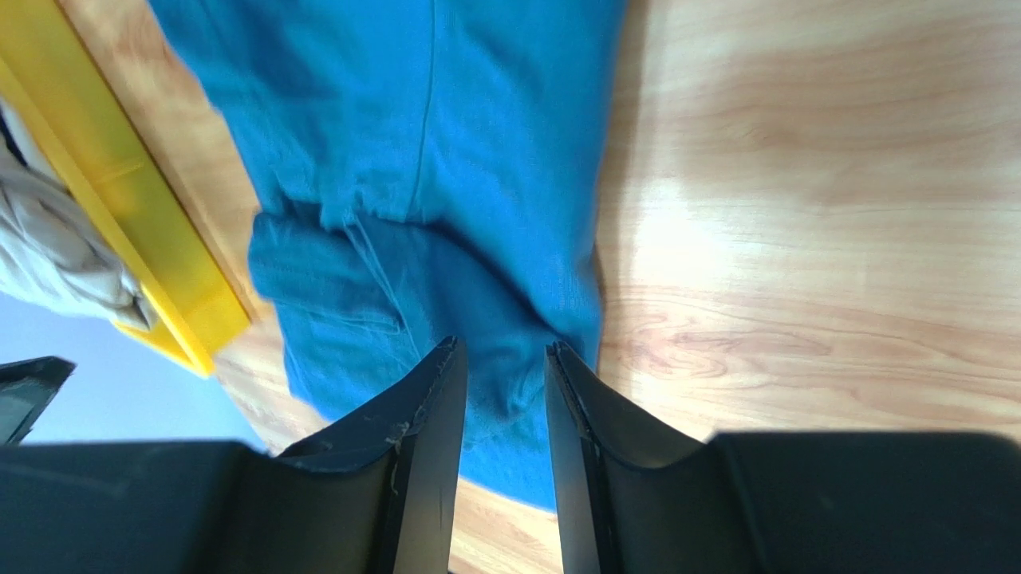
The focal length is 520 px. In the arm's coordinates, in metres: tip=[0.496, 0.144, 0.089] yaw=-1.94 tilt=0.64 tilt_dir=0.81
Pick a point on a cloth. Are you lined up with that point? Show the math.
Cloth: pixel (416, 110)
Where the gripper would land if it went straight down: (590, 256)
Offset right in the picture ≈ -0.074 m
Offset up in the picture ≈ 0.041 m
Picture right, in the arm's axes = (cos(yaw), sin(yaw)) = (cos(-1.94), sin(-1.94)) = (-0.361, -0.933)
Picture up, in the arm's axes = (-sin(yaw), cos(yaw)) = (0.933, -0.361)
Move = offset right · picture right + offset up · picture up = -0.074 · (-0.361, -0.933) + 0.041 · (0.933, -0.361) = (0.065, 0.054) m
Target = tip + move = (0.496, 0.144) + (0.065, 0.054) = (0.561, 0.198) m
Distance to move = √(0.065² + 0.054²) = 0.085 m
Lined up (within 0.02 m)? 0.085 ≥ 0.02, so no
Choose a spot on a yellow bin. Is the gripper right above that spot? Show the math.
Yellow bin: pixel (54, 88)
Where the gripper would land if it went straight down: (590, 256)
Offset right in the picture ≈ -0.404 m
Offset up in the picture ≈ 0.004 m
Picture right, in the arm's axes = (cos(yaw), sin(yaw)) = (cos(-1.94), sin(-1.94)) = (-0.361, -0.933)
Picture up, in the arm's axes = (-sin(yaw), cos(yaw)) = (0.933, -0.361)
Move = offset right · picture right + offset up · picture up = -0.404 · (-0.361, -0.933) + 0.004 · (0.933, -0.361) = (0.150, 0.375) m
Target = tip + move = (0.496, 0.144) + (0.150, 0.375) = (0.646, 0.519) m
Distance to move = √(0.150² + 0.375²) = 0.404 m
Lined up (within 0.02 m)? 0.404 ≥ 0.02, so no
